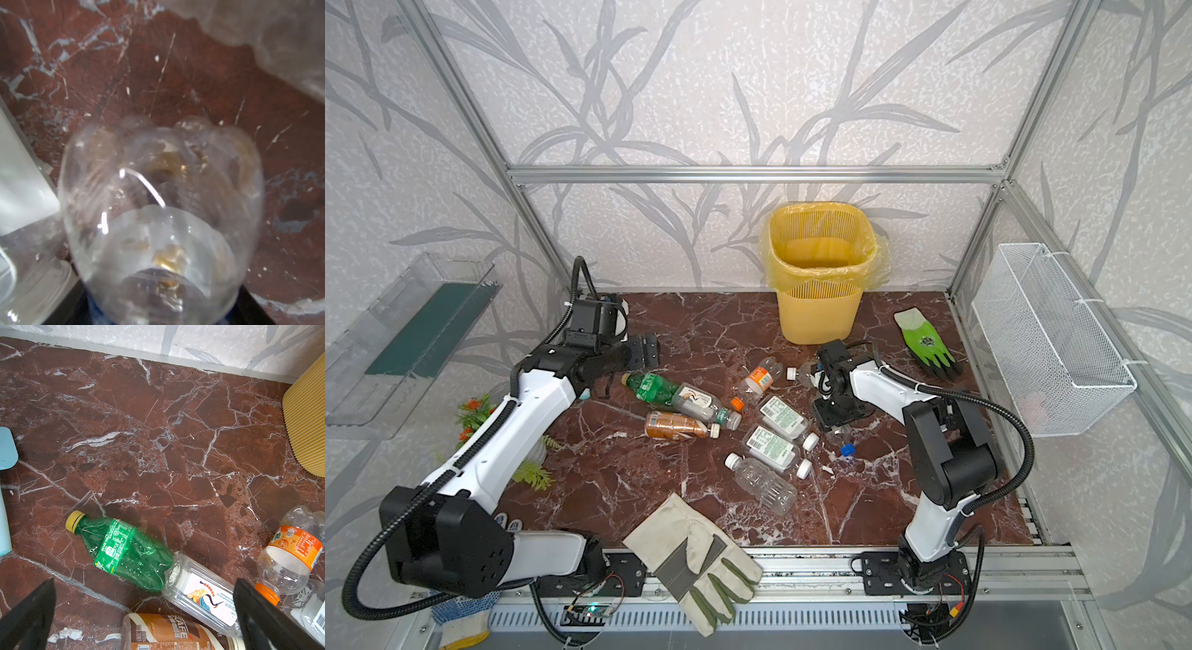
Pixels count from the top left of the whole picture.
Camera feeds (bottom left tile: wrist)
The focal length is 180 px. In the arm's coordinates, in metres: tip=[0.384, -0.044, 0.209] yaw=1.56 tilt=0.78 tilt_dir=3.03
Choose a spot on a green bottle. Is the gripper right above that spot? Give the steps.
Green bottle: at (124, 552)
Going straight down, the gripper lands at: (130, 566)
Gap right in the image ≈ -0.008 m
Gap up in the image ≈ 0.016 m
Image right, in the arm's axes = (cos(yaw), sin(yaw)) = (cos(1.56), sin(1.56)) = (0.011, 1.000)
Image up, in the arm's axes = (-sin(yaw), cos(yaw)) = (-1.000, 0.011)
Move = gap right × image right + gap up × image up = -0.008 × (0.011, 1.000) + 0.016 × (-1.000, 0.011) = (-0.016, -0.008) m
New position = tip + move = (0.384, -0.044) + (-0.016, -0.008) = (0.368, -0.052) m
Length of the move = √((-0.016)² + (-0.008)²) = 0.018 m
Lined up (within 0.02 m)? 0.018 < 0.02, so yes
